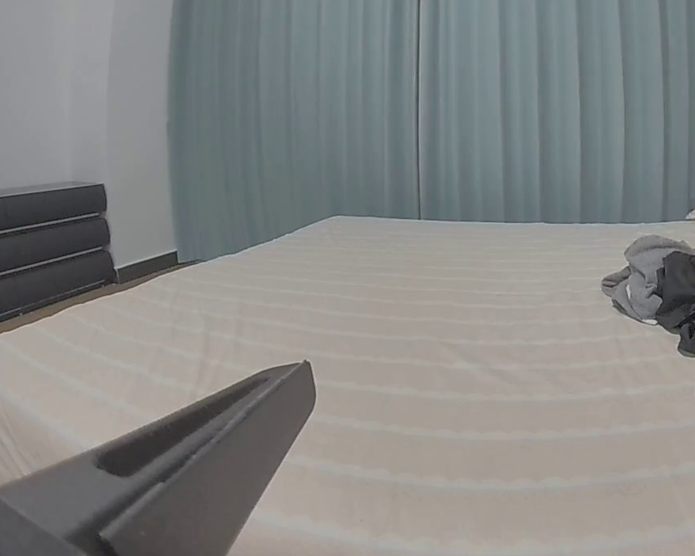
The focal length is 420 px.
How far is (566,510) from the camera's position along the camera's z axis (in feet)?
1.106

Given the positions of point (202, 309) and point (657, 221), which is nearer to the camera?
point (202, 309)

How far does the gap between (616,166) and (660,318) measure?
51.17 inches

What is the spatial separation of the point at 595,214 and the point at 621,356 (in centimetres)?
138.8

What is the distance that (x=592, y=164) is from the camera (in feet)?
5.240

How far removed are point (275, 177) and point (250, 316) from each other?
161.0 centimetres

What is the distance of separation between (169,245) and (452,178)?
73.70 inches

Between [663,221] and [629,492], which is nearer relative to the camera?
[629,492]

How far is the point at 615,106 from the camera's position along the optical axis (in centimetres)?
146.8

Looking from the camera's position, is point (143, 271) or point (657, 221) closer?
point (657, 221)

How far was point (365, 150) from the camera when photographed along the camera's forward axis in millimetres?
2054

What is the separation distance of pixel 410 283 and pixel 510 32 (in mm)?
1376

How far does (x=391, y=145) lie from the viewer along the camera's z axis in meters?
1.983

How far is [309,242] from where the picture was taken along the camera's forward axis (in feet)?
4.731

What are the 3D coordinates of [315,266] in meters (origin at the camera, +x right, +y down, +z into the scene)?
(-0.084, -0.030, 1.156)

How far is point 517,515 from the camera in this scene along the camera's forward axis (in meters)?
0.349

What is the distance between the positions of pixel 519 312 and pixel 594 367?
0.230m

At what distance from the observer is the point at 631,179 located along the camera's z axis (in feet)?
5.053

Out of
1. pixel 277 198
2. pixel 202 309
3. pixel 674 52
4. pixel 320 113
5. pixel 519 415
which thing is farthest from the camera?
pixel 277 198

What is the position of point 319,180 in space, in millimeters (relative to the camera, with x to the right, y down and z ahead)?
(-157, -498, 2219)

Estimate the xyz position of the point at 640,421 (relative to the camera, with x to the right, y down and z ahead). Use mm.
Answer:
(320, 190, 411)

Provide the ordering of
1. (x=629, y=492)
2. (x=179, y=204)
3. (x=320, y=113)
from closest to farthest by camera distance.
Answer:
1. (x=629, y=492)
2. (x=320, y=113)
3. (x=179, y=204)

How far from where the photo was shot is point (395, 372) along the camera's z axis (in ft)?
2.028
